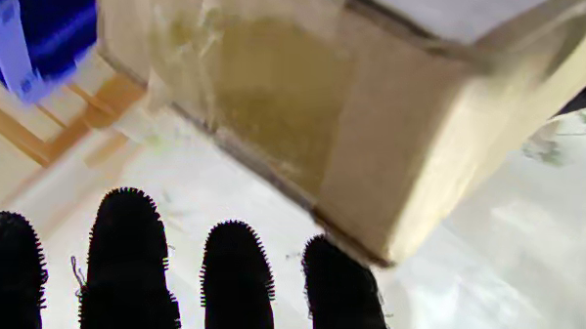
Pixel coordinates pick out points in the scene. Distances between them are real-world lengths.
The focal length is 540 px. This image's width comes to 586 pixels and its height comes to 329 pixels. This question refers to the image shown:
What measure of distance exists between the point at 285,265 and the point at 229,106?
0.593 meters

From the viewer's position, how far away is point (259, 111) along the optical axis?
0.091m

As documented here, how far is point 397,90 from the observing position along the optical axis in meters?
0.072

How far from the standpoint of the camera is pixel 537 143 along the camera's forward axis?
108.2 cm

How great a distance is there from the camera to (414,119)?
0.073 meters

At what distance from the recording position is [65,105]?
66.8 cm

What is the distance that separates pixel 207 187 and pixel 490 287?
44.3 cm

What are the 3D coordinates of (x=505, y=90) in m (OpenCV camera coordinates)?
(0.029, -0.010, 0.076)

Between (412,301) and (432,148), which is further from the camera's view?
(412,301)

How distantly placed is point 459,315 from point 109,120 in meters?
0.541

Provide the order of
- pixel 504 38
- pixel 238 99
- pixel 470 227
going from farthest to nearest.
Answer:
pixel 470 227
pixel 238 99
pixel 504 38

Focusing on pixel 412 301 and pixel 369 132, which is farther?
pixel 412 301

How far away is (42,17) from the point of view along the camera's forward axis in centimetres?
26.5

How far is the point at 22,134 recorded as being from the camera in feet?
2.082

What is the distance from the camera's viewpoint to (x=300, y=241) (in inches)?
27.58

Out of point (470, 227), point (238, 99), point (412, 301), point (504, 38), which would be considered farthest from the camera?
point (470, 227)

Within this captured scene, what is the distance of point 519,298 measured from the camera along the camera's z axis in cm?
83.1

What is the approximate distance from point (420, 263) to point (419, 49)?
0.738 meters

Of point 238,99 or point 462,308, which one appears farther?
point 462,308

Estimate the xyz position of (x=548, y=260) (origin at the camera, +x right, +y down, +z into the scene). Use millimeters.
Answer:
(412, 154, 908)

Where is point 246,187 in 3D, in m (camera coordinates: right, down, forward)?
(-0.063, 0.030, 0.704)

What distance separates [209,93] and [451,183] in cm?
4.5

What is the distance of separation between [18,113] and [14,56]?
19.55 inches
